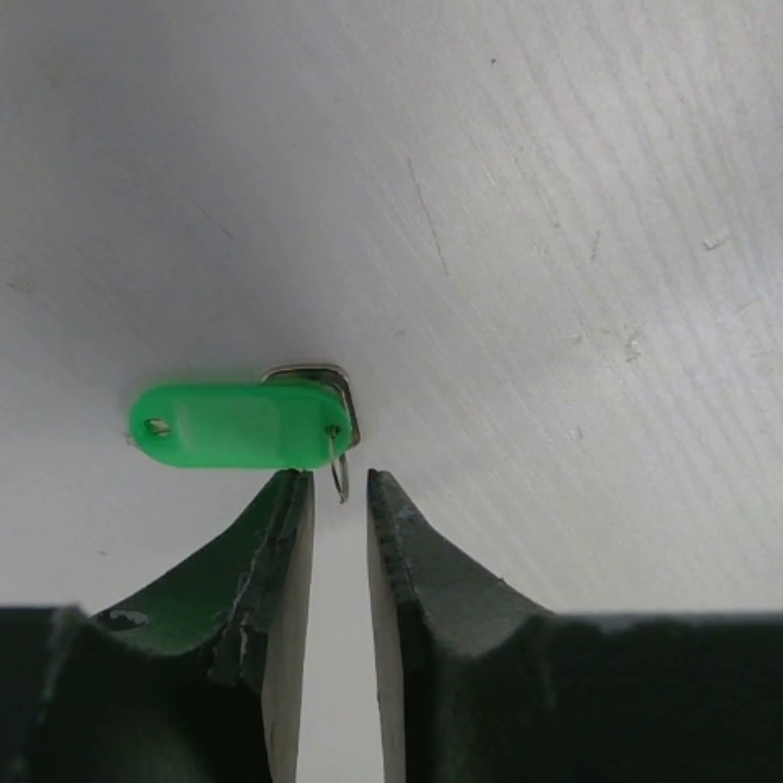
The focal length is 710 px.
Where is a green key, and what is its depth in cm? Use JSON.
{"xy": [271, 424], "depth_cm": 15.4}
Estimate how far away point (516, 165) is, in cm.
11.9
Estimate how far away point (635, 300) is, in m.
0.136
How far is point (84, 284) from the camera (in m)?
0.138
